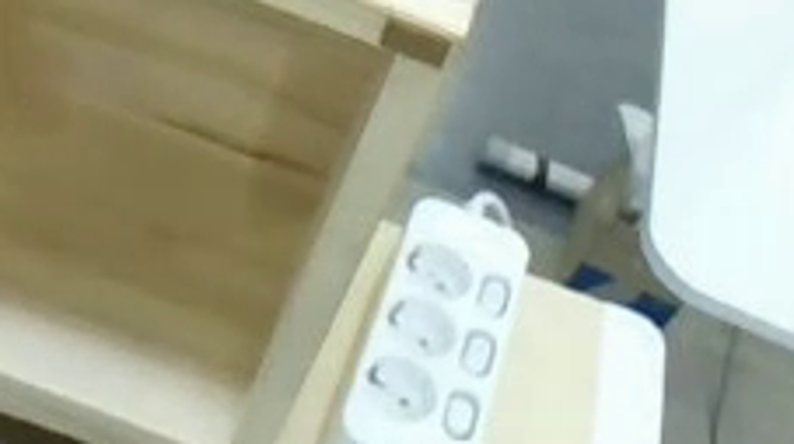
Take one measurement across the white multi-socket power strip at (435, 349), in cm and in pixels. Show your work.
Real span ≈ 6.9 cm
Opposite edges: (372, 325), (499, 373)
Apparent span = sqrt((499 - 372)^2 + (373 - 325)^2) = 136 px
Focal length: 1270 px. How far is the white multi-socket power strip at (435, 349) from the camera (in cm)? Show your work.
Depth = focal length * real span / apparent span = 1270 * 6.9 / 136 = 64.4 cm
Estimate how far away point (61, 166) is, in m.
0.66
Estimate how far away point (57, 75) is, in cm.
66.1
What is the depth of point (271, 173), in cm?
67.9
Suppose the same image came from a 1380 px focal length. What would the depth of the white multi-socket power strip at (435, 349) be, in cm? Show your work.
Depth = focal length * real span / apparent span = 1380 * 6.9 / 136 = 70.0 cm
